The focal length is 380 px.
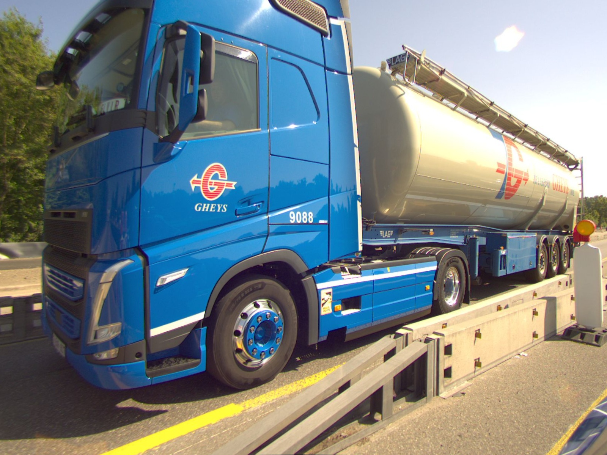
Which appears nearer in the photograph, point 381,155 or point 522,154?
point 381,155

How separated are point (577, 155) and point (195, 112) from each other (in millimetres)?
13923

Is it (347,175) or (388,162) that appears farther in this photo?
(388,162)

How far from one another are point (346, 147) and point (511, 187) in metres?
5.34

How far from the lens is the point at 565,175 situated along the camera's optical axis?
11061 mm

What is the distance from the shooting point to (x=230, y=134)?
286 centimetres

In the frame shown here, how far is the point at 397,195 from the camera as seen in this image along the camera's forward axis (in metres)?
5.41

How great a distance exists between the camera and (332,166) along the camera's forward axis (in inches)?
156

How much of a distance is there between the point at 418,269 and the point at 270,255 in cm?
268

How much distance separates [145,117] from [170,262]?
114 centimetres

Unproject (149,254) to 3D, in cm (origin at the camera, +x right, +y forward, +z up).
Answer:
(-125, 304, -21)

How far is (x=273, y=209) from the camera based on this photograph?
338 cm

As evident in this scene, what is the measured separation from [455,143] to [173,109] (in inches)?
179

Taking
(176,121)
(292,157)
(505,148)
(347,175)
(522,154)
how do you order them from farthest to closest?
(522,154) > (505,148) > (347,175) > (292,157) > (176,121)

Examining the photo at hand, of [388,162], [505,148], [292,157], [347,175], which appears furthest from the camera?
[505,148]

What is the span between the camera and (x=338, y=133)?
4.05 m

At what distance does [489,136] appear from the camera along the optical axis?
7.12 m

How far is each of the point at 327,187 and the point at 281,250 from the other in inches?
33.8

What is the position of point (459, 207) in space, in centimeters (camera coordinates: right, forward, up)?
(283, 681, 35)

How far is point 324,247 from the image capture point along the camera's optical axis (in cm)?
389

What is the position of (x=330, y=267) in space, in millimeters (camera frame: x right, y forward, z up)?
(321, 4459, -453)

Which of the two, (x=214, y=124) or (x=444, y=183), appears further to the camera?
(x=444, y=183)

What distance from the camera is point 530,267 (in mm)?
8606
